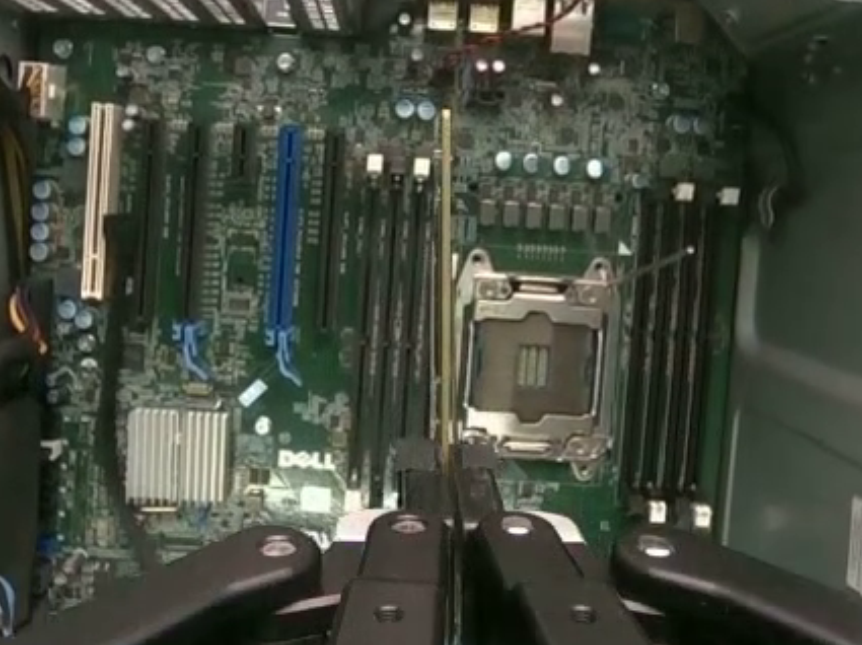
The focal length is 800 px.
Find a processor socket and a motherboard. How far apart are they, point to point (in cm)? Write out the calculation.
Processor socket: at (538, 337), depth ≈ 36.3 cm
Motherboard: at (272, 165), depth ≈ 36.2 cm
Difference in the image plane ≈ 14.3 cm
Depth difference = 36.3 - 36.2 = 0.1 cm
Total distance = sqrt(difference in the image plane^2 + depth difference^2) = sqrt(14.3^2 + 0.1^2) = 14.3 cm
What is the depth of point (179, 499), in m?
0.359
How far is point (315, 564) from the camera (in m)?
0.098
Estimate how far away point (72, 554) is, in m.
0.364
